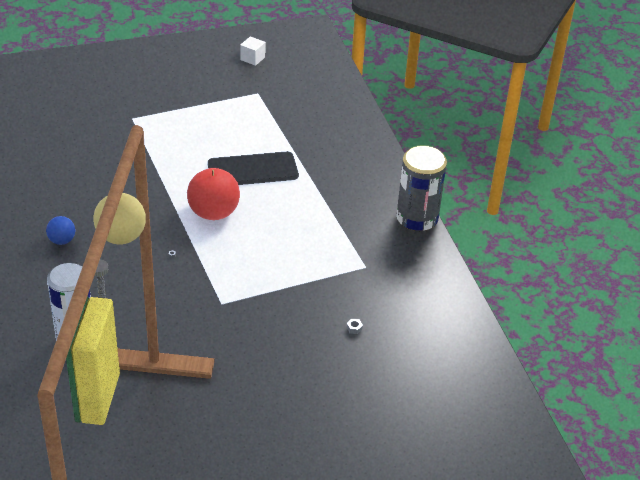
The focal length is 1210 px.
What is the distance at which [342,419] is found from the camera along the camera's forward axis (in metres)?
1.592

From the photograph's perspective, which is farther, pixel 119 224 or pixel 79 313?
pixel 119 224

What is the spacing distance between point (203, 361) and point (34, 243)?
0.361m

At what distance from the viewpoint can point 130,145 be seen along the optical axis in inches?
52.92

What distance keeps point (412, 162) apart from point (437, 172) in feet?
0.133

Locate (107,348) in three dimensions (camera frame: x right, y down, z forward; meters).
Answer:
(-0.209, 0.107, 1.190)

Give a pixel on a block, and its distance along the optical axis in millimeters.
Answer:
(252, 51), 2173 millimeters

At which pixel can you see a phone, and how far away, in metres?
[258,167], 1.958 metres

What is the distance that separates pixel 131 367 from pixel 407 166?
50.7cm

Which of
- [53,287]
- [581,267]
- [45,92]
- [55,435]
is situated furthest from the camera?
[581,267]

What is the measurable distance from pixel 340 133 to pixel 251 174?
19.5cm

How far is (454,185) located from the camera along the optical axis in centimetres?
295.9

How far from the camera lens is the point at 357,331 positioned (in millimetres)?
1702

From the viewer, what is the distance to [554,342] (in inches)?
101.69

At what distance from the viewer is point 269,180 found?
76.37 inches

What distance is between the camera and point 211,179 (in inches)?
71.91

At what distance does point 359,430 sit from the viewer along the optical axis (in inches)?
62.17

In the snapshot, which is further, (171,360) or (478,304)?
(478,304)

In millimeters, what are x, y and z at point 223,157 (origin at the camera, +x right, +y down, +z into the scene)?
(-158, -135, 1973)
